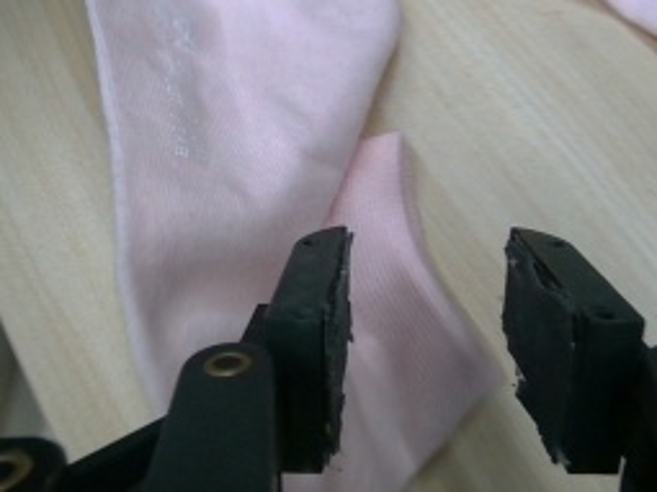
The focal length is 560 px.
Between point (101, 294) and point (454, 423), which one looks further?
point (101, 294)

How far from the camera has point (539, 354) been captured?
0.078 meters

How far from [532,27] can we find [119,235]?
0.116 meters

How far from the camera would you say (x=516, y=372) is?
4.79 inches

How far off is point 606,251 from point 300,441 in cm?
9.1

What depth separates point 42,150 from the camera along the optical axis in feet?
0.508

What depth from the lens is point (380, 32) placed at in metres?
0.146

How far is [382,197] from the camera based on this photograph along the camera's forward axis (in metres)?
0.136

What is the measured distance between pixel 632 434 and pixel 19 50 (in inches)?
6.96

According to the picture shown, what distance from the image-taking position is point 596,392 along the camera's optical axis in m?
0.068

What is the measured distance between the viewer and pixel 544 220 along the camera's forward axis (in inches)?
5.13

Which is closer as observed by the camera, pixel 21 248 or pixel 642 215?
pixel 642 215

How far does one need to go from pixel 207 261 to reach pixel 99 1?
0.085m

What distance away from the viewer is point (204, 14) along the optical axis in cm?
15.2

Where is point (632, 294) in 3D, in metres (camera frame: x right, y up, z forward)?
(0.070, -0.011, 0.123)

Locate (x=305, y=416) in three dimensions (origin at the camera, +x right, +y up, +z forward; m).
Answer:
(-0.003, -0.022, 0.072)

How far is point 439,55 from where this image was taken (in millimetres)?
146

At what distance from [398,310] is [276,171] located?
0.042 metres

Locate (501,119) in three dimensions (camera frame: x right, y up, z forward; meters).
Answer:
(0.044, 0.032, 0.138)

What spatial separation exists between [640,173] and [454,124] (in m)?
0.047
